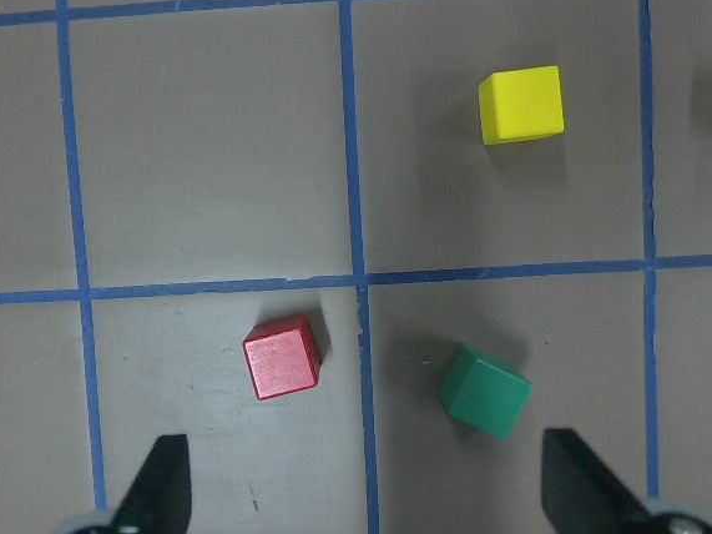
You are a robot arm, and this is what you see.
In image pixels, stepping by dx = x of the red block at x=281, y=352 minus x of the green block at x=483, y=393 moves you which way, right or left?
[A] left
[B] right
A
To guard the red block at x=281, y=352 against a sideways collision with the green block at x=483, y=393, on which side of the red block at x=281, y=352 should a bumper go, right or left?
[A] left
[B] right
B
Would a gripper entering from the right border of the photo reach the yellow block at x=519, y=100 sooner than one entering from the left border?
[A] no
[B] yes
B
